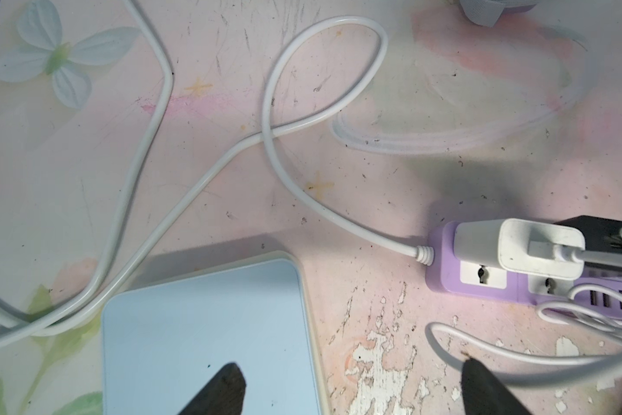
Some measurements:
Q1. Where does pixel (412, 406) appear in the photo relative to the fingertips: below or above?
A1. below

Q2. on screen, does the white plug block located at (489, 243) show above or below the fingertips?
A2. above

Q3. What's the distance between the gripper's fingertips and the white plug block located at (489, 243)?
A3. 10.2 cm

